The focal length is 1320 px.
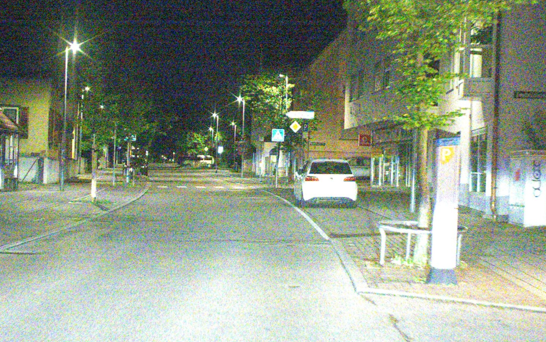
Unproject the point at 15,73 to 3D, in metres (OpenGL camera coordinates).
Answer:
(-12.21, 4.59, -62.59)

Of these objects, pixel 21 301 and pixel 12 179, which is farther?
pixel 12 179

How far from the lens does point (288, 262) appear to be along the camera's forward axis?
19.9 metres

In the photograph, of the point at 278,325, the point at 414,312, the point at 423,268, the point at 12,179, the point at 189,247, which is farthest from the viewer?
the point at 12,179

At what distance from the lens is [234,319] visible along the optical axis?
13043mm

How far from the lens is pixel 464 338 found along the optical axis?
11809mm

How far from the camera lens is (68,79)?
67.6 metres

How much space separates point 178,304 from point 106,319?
145 centimetres

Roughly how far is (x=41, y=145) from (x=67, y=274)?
4631 centimetres

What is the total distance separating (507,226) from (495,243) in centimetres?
506

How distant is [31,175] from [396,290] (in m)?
49.0

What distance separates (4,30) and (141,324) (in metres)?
54.3

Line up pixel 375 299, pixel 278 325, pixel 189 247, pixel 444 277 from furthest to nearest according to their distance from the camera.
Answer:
1. pixel 189 247
2. pixel 444 277
3. pixel 375 299
4. pixel 278 325

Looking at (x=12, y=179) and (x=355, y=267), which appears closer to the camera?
(x=355, y=267)

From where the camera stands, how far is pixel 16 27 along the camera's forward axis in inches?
2564

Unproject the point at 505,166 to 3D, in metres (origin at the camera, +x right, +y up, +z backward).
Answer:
(5.44, 0.11, -31.09)

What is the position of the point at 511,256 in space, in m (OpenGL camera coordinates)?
(3.74, -1.33, -20.84)

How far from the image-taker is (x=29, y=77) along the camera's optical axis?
63025 mm

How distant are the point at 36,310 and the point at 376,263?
692 centimetres

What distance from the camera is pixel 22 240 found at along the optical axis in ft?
78.0

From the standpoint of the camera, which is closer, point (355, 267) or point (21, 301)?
point (21, 301)

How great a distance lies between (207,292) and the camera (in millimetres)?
15557

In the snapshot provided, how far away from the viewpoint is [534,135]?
31035 millimetres
